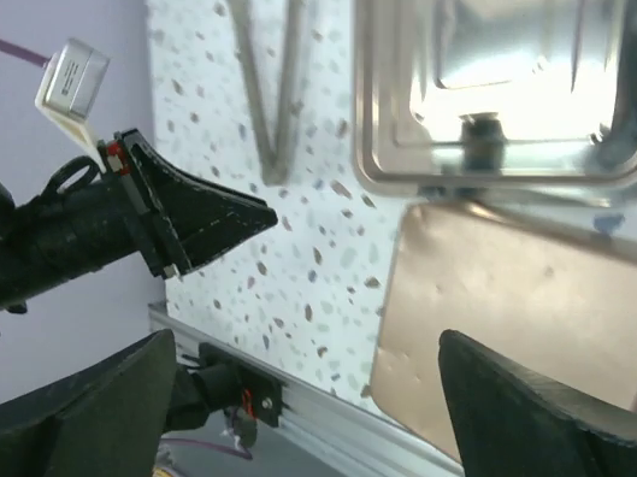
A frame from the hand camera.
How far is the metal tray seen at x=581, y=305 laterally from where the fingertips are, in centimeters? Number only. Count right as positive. 15.9
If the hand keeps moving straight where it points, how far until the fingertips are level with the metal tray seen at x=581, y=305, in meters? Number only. 0.083
